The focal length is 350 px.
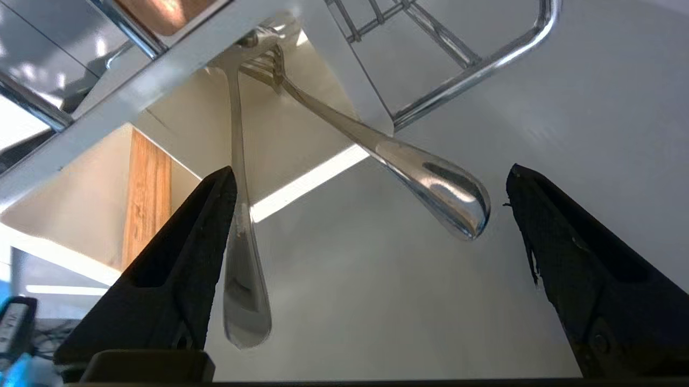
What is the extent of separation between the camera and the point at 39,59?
58.9 centimetres

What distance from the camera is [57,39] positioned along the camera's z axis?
0.579m

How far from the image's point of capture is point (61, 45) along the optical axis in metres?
0.585
